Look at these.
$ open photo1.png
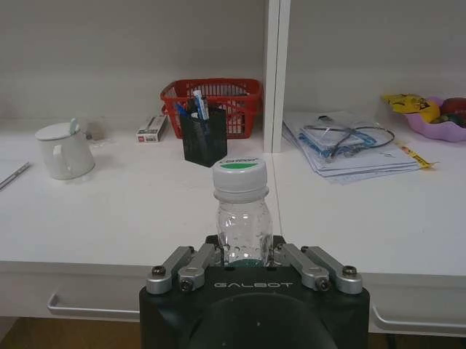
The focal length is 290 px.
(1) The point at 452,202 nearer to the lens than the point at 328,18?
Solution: Yes
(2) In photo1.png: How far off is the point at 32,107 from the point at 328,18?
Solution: I get 905 mm.
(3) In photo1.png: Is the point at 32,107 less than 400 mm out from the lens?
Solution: No
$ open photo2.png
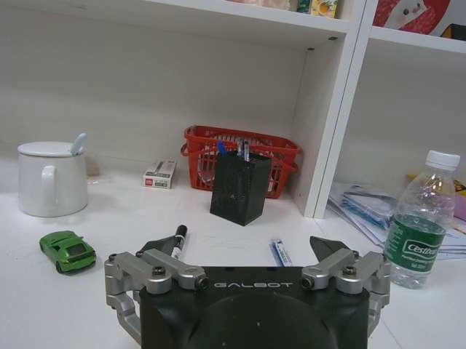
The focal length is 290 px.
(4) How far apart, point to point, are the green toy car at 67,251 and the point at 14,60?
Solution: Roughly 610 mm.
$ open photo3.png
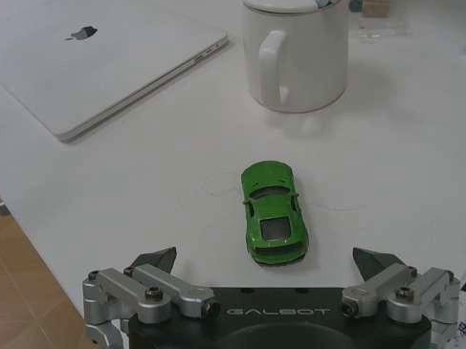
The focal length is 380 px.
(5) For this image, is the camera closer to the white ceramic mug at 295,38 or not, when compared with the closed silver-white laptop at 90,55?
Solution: Yes
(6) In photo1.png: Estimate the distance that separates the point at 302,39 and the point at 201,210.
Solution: Just about 541 mm.
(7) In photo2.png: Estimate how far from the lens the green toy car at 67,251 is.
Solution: 302 mm from the camera.
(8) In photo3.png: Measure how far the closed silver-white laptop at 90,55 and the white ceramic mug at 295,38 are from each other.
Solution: Straight line: 252 mm.
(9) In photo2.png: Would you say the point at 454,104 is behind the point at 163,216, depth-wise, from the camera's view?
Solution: Yes
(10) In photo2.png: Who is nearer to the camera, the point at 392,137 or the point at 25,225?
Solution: Should be the point at 25,225.
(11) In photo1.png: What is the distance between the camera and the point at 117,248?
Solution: I'd estimate 420 mm.
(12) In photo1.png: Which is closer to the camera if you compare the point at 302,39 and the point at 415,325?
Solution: Pretty sure it's the point at 415,325.
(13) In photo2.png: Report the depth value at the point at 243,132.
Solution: Approximately 714 mm.
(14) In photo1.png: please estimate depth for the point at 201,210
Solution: Approximately 492 mm.
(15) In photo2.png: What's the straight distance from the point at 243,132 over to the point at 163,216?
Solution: Somewhere around 337 mm.
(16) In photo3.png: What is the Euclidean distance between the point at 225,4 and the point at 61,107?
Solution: I get 255 mm.
